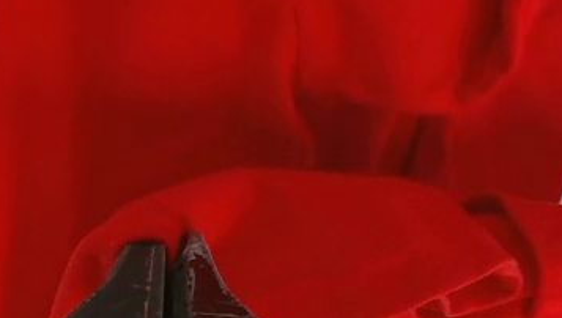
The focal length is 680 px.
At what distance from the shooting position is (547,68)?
10.94 inches

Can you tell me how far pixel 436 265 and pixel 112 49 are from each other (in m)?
0.102

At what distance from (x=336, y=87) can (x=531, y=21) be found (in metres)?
0.076

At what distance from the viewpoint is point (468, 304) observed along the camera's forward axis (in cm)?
22.0

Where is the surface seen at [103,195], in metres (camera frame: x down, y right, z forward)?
(0.011, -0.053, 0.195)

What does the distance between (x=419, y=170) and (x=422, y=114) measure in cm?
2.7

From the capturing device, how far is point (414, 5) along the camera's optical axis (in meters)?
0.217

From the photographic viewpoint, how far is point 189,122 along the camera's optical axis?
0.201 meters

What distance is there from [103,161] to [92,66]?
29 millimetres

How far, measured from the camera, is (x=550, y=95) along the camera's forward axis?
0.287 meters

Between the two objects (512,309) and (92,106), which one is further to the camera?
(512,309)

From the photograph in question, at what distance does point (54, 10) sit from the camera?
16.7 cm

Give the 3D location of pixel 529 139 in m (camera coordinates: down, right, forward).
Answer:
(-0.008, 0.097, 0.292)

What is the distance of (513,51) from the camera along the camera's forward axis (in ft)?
0.800

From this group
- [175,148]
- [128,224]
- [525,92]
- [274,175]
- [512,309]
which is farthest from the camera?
[525,92]

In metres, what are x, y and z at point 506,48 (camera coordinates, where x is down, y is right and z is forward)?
(-0.037, 0.074, 0.243)

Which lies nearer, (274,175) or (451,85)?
(274,175)

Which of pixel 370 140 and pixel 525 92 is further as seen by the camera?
pixel 525 92

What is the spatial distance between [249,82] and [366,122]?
0.161 ft

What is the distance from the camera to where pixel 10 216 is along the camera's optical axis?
184 millimetres

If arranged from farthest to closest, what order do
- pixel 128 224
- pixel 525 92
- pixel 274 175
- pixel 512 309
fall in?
pixel 525 92
pixel 512 309
pixel 274 175
pixel 128 224

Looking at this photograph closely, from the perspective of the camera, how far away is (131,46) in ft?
0.590
